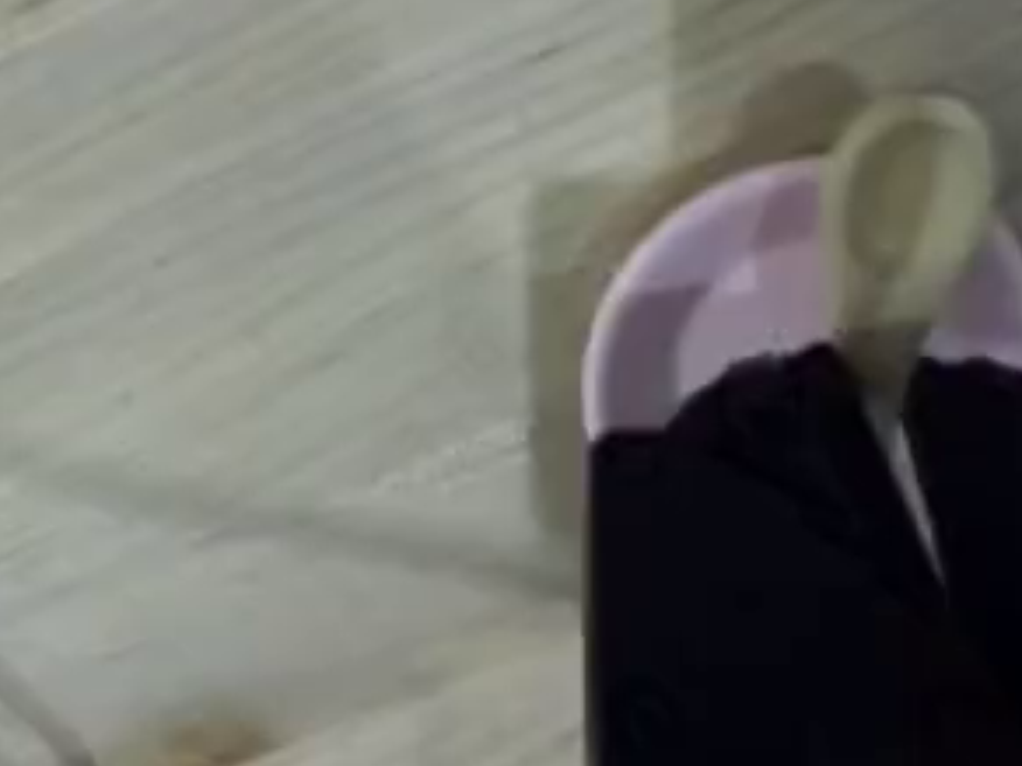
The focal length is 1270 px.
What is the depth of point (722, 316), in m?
0.22
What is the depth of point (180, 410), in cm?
22.3
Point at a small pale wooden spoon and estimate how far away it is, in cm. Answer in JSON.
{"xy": [904, 218], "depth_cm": 20.0}
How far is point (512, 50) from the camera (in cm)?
20.4
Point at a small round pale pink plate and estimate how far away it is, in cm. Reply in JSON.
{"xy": [701, 306], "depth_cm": 21.7}
